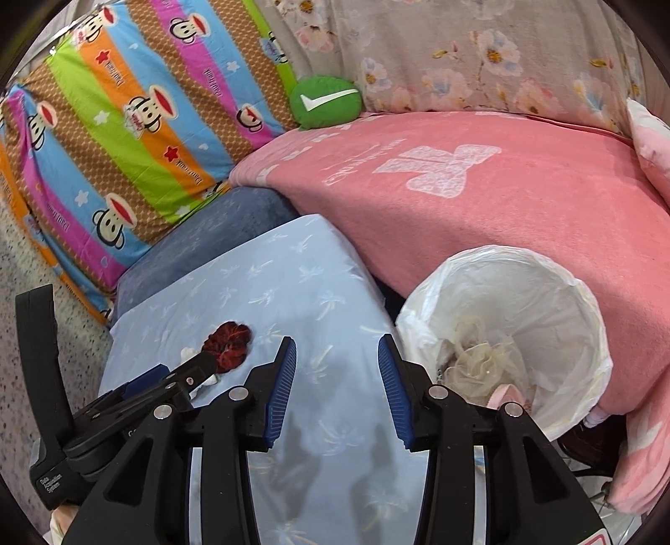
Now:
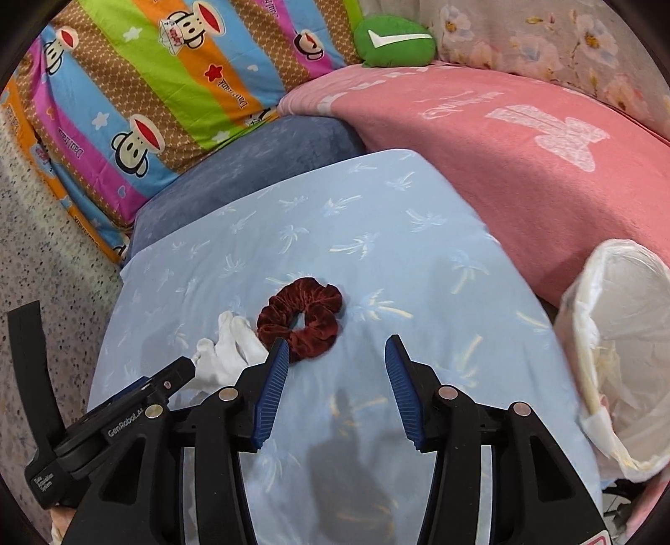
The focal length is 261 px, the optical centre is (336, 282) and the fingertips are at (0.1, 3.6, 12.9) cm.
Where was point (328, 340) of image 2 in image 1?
[240, 357]
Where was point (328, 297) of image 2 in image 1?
[240, 331]
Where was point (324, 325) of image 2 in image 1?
[236, 347]
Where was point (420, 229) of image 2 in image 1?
[304, 280]
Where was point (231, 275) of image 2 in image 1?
[190, 326]
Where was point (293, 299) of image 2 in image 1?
[222, 335]
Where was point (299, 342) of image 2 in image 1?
[222, 360]
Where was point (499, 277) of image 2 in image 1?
[353, 304]
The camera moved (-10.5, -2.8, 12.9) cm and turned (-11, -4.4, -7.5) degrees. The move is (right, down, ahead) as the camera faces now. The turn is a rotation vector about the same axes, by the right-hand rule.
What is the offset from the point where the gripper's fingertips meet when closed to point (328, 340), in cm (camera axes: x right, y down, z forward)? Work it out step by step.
Match in image 1: (240, 357)
Lens distortion: too large to triangulate
Estimated depth ≈ 21.9 cm
Right of the camera = (x - centre x) * depth / focal length = (328 - 336) * 21.9 / 261 = -0.7 cm
Down from the camera = (y - centre y) * depth / focal length = (340 - 282) * 21.9 / 261 = 4.9 cm
From the fingertips = (right, down, depth) - fingertips = (-0.7, 4.9, 21.9) - (0.1, 3.6, 12.9) = (-0.8, 1.3, 9.0) cm
Between the fingers? no
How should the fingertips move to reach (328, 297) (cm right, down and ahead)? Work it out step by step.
Match in image 1: (240, 331)
Lens distortion: too large to triangulate
Estimated depth ≈ 23.5 cm
Right of the camera = (x - centre x) * depth / focal length = (328 - 336) * 23.5 / 261 = -0.7 cm
Down from the camera = (y - centre y) * depth / focal length = (297 - 282) * 23.5 / 261 = 1.4 cm
From the fingertips = (right, down, depth) - fingertips = (-0.7, 1.4, 23.5) - (0.1, 3.6, 12.9) = (-0.8, -2.2, 10.6) cm
Between the fingers? no
